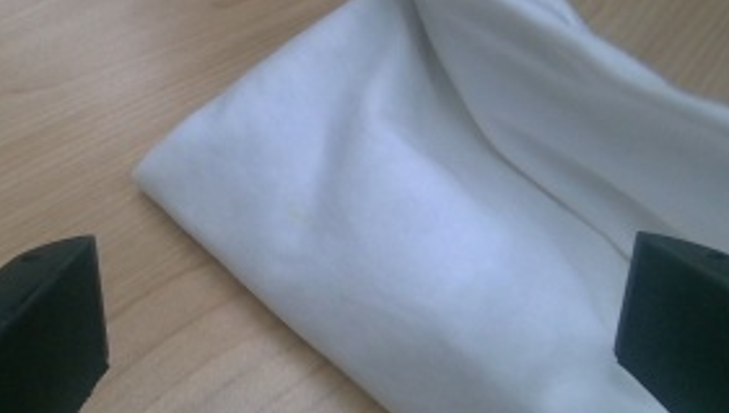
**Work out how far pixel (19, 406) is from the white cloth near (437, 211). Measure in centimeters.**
9.7 centimeters

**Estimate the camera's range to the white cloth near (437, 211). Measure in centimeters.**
13.7 centimeters

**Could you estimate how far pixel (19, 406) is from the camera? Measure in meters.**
0.064 meters

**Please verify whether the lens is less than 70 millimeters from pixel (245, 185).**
No

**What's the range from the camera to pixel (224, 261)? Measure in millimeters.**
146 millimeters

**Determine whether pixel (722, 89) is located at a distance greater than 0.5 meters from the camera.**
No

